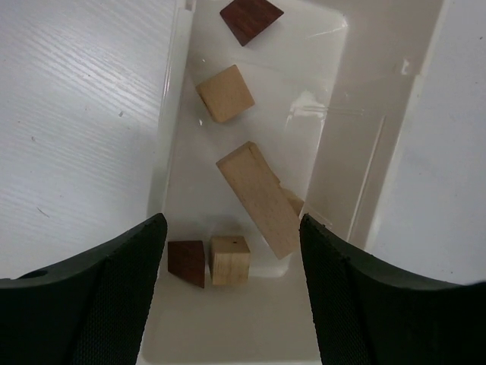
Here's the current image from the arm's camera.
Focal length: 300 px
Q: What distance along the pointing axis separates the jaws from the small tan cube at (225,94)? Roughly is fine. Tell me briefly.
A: 10 cm from the fingertips.
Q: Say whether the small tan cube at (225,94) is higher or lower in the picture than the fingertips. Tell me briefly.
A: In the picture, the small tan cube at (225,94) appears higher than the fingertips.
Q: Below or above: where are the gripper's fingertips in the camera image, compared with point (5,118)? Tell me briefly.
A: The gripper's fingertips appear below point (5,118) in the camera image.
